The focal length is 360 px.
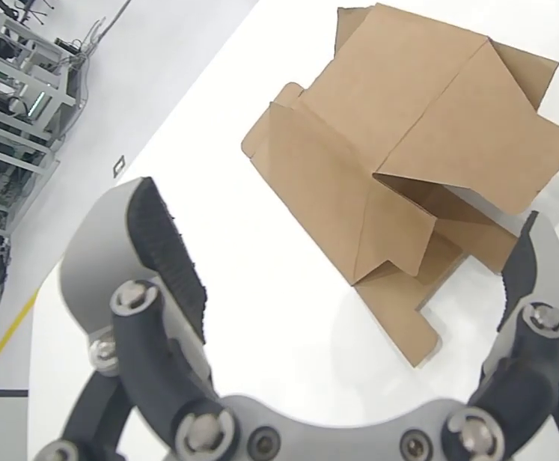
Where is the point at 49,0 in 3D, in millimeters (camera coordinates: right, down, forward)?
(-4468, -4417, 6953)

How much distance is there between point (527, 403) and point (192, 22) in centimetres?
268.8

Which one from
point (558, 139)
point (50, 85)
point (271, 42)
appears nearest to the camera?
point (558, 139)

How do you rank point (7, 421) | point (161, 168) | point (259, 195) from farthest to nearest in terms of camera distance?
1. point (7, 421)
2. point (161, 168)
3. point (259, 195)

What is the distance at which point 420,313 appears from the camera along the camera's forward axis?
0.594 ft

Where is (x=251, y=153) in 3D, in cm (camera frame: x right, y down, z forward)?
(-2.3, -6.6, 30.7)

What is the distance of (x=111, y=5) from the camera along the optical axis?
384.6 cm

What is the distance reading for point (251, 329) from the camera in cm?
26.1

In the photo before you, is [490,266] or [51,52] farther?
[51,52]

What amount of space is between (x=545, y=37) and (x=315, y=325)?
0.218m

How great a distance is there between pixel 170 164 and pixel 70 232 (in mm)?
2412

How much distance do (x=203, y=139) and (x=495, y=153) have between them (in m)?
0.326

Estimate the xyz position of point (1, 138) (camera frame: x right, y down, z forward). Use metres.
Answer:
(-2.329, -0.768, 3.203)

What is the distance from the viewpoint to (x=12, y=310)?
113.45 inches

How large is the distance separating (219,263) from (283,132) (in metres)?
0.131

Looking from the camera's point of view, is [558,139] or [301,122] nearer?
[558,139]

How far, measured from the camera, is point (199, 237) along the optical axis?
0.342 metres

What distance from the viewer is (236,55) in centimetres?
40.7

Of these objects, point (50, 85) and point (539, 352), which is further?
point (50, 85)

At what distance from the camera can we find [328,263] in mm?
233

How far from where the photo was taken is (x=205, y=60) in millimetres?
1990

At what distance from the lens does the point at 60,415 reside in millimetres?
402

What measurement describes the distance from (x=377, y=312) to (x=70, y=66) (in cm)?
443.7
